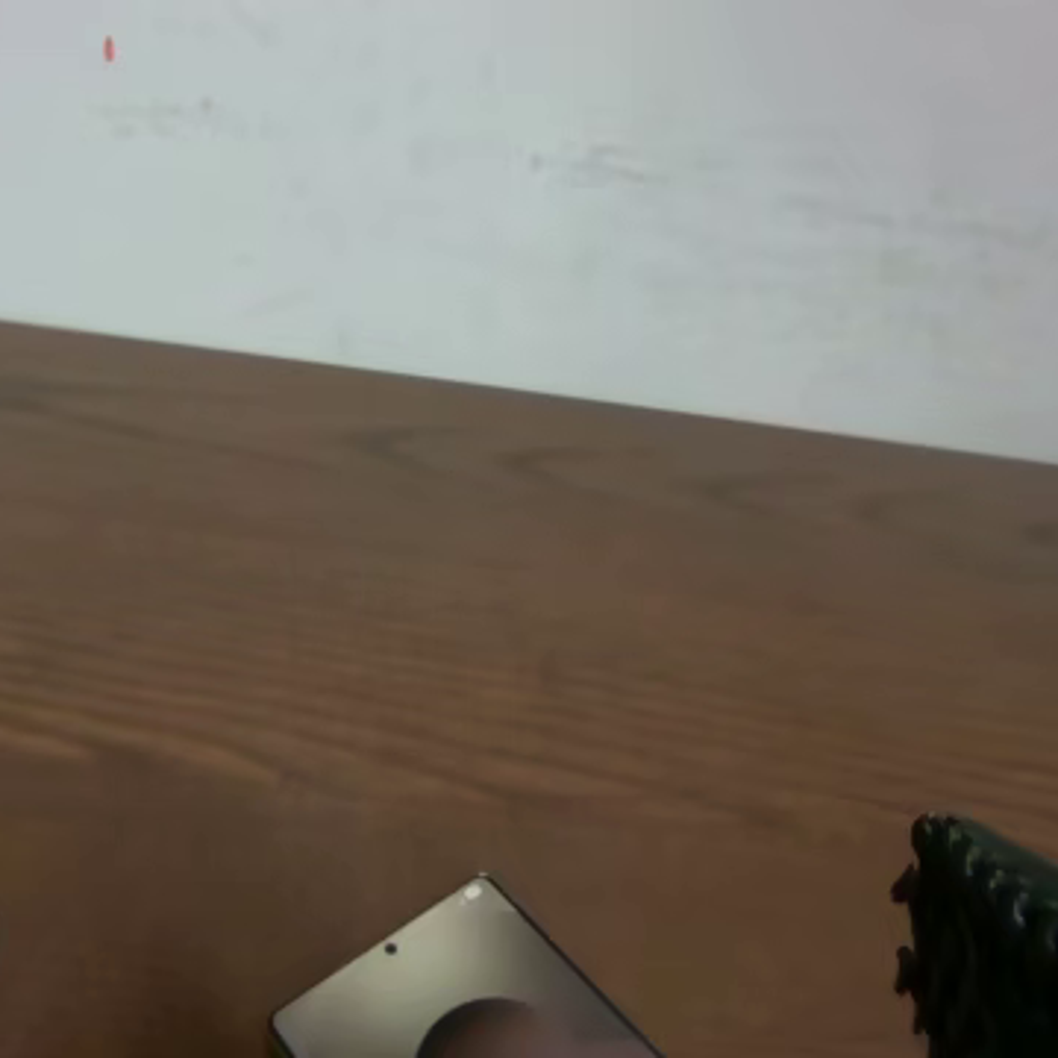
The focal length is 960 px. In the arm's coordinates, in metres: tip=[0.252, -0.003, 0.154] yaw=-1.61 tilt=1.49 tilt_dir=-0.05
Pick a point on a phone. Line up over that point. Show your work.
Phone: at (465, 988)
Spot straight below the gripper: below the image
Gap right in the image ≈ 0.024 m
Gap up in the image ≈ 0.091 m
Image right, in the arm's axes = (cos(yaw), sin(yaw)) = (cos(-1.61), sin(-1.61)) = (-0.039, -0.999)
Image up, in the arm's axes = (-sin(yaw), cos(yaw)) = (0.999, -0.039)
Move = gap right × image right + gap up × image up = 0.024 × (-0.039, -0.999) + 0.091 × (0.999, -0.039) = (0.090, -0.028) m
Goal = tip + move = (0.252, -0.003) + (0.090, -0.028) = (0.342, -0.031) m
Length of the move = √(0.090² + (-0.028)²) = 0.094 m
Lined up to begin with (within 0.02 m)? 0.094 ≥ 0.02, so no
